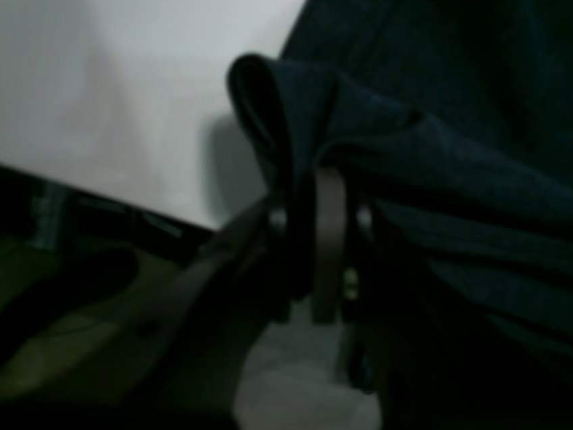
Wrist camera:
**Question:** How far is the surface at x=77, y=163 from where the picture was taken?
**Answer:** approximately 113 millimetres

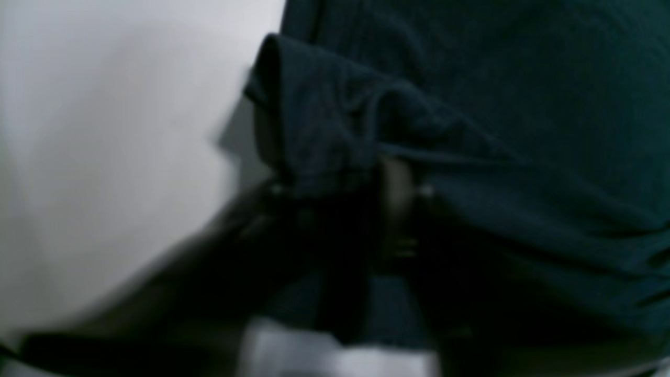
**Question:** How far is the surface at x=40, y=233 from where the picture was taken?
**Answer:** approximately 91 millimetres

